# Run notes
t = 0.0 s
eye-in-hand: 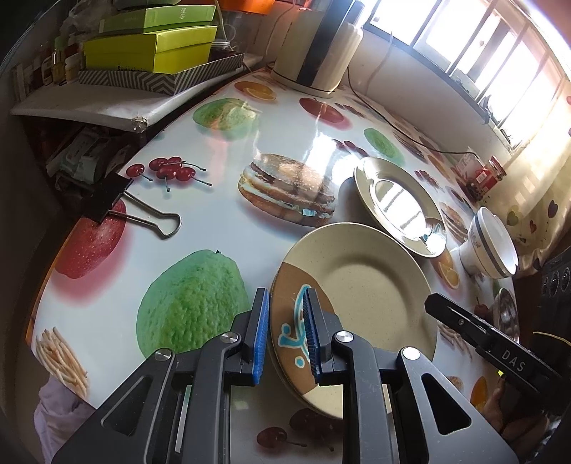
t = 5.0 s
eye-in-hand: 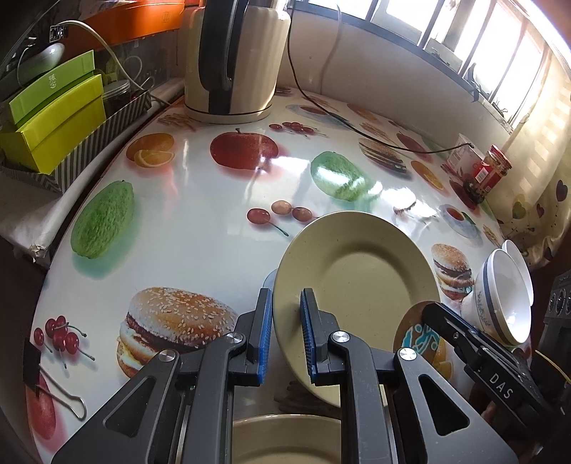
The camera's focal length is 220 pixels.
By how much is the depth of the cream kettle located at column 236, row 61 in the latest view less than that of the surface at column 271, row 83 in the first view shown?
141 mm
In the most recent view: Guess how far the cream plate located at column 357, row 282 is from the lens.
148 mm
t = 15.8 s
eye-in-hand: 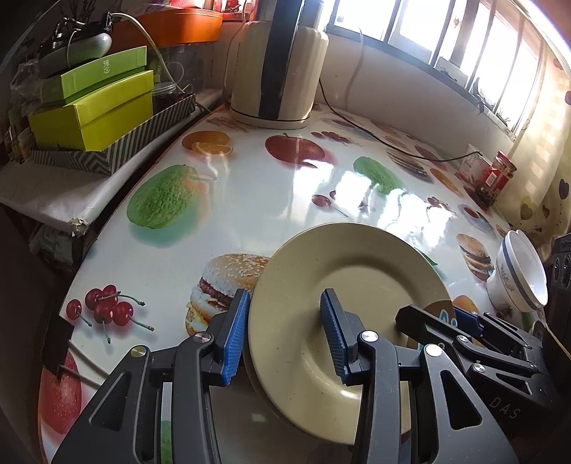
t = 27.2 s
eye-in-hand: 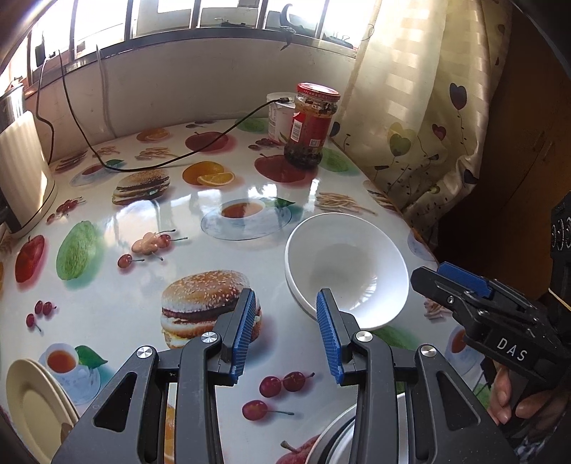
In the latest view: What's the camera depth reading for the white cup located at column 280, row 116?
341 mm
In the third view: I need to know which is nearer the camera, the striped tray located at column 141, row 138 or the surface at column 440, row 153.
The striped tray located at column 141, row 138
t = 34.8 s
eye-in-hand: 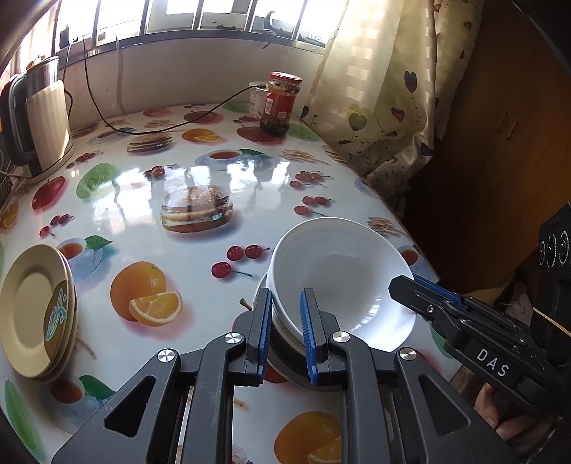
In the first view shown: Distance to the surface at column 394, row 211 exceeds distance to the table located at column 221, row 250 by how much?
76 mm
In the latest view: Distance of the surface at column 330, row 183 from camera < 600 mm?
Yes
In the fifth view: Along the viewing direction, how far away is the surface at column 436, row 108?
602 mm
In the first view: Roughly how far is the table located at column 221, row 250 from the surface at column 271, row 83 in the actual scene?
354 mm
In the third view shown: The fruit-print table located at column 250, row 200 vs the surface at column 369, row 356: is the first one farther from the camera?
Yes
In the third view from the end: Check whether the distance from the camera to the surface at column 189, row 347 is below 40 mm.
No
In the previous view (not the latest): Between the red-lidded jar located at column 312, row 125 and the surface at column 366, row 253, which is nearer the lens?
The surface at column 366, row 253
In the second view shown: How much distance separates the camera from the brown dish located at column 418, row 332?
136 mm
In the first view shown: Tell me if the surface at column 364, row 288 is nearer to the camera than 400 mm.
Yes
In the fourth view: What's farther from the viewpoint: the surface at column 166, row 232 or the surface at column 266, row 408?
The surface at column 166, row 232
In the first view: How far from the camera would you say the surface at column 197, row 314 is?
125 mm
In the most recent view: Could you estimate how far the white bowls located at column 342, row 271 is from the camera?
167 mm
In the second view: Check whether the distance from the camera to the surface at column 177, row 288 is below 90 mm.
No
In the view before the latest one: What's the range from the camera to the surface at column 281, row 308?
198 mm
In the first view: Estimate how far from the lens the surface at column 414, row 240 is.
207 mm
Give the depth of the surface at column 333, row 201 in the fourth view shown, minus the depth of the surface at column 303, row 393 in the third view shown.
222 mm
